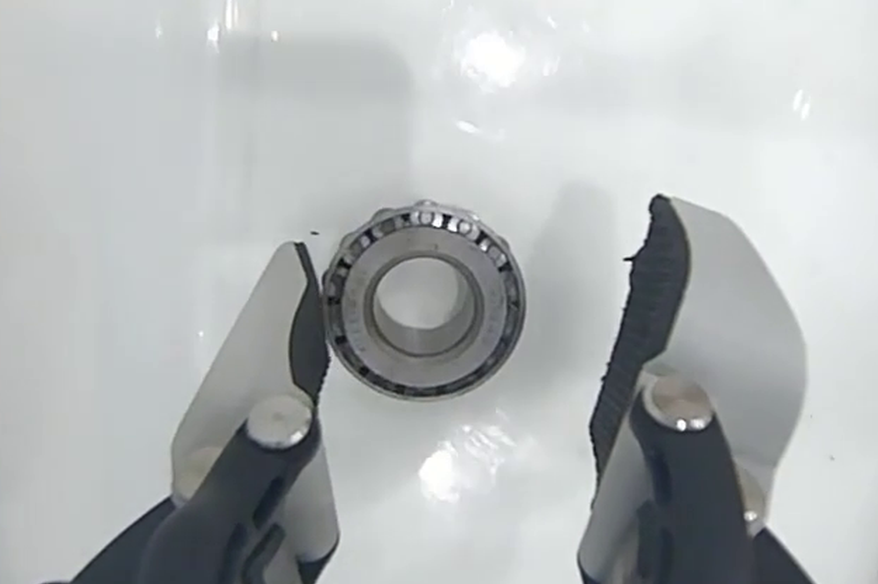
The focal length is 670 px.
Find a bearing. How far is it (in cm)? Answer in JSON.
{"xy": [424, 316], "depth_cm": 14.1}
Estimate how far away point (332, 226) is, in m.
0.14
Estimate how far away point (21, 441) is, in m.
0.14
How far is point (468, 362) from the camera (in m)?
0.14
